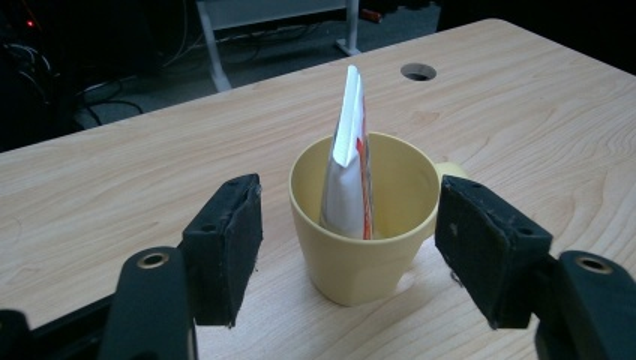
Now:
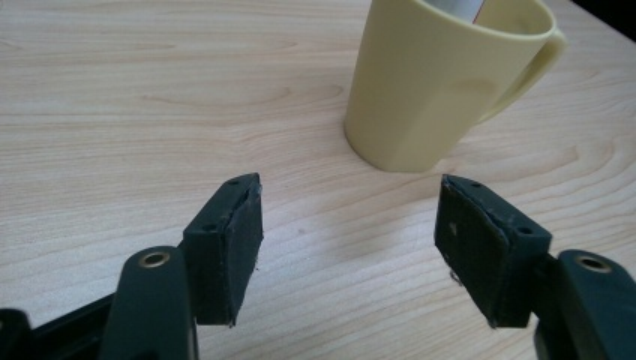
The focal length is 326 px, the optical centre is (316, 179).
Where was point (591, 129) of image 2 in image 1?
[550, 187]
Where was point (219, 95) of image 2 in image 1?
hidden
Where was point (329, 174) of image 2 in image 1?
[300, 325]
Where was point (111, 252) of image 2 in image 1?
out of view
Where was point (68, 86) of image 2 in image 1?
[78, 296]
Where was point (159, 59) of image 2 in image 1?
[147, 241]
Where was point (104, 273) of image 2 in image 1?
out of view
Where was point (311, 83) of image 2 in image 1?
[276, 224]
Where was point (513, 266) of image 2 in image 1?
on the gripper
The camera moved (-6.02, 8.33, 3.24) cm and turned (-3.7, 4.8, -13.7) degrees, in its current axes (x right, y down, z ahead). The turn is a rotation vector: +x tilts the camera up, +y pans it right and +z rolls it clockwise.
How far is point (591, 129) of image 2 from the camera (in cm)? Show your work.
Match in image 1: (550, 187)
Lens distortion: small
With the camera's turn undone = (550, 187) rotated by (3.7, -4.8, 13.7) degrees = (505, 215)
Disparity in x = 505 - 591 = -86 px
Pixels from centre = 505 - 316 = 189 px
Depth = (focal length · move right - pixels from centre · move ahead) / disparity = (326 · (-6.02) - 189 · 3.24) / (-86) = (-1962.52 - 612.36) / (-86) = -2574.88 / (-86) = 29.9 cm
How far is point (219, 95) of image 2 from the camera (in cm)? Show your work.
Match in image 1: hidden, so can't triangulate
Depth ≈ 22.0 cm
